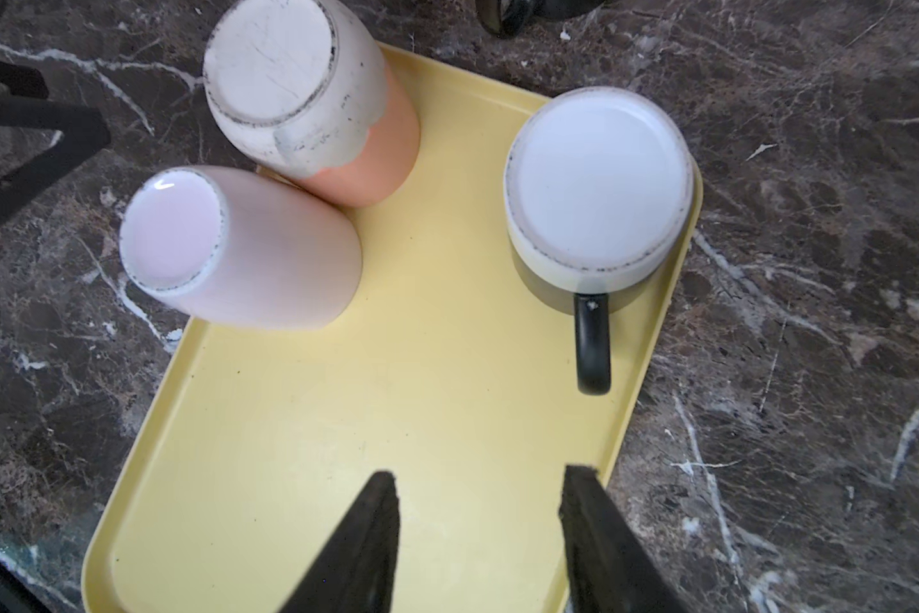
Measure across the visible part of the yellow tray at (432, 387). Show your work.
Real size ≈ 27.4 cm
Opposite edges: (193, 319), (612, 466)
Apparent size = √((612 − 193)² + (466 − 319)²) = 444 px
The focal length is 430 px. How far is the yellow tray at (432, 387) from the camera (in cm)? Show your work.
Depth = focal length × real size ÷ apparent size = 430 × 27.4 ÷ 444 = 26.5 cm
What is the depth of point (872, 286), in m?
0.230
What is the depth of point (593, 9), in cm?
28.3
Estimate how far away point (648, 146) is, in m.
0.156
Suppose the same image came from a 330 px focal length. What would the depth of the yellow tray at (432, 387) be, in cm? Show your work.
Depth = focal length × real size ÷ apparent size = 330 × 27.4 ÷ 444 = 20.4 cm
